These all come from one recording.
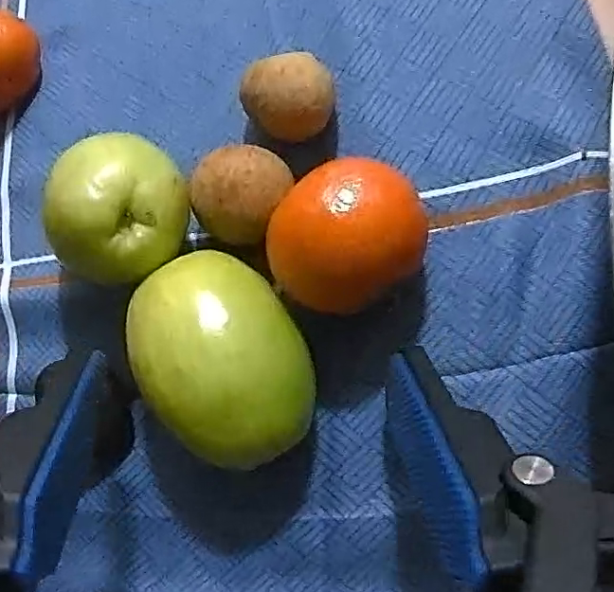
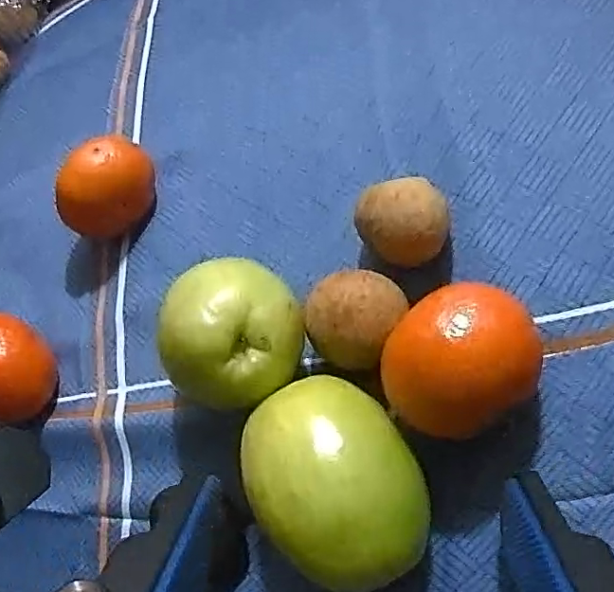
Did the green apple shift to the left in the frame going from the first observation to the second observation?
no

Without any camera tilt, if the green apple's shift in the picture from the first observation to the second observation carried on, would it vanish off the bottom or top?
bottom

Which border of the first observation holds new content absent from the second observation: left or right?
right

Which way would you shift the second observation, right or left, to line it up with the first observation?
left

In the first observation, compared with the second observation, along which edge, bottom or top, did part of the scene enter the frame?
bottom

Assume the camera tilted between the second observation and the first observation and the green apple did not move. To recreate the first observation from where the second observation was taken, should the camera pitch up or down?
down

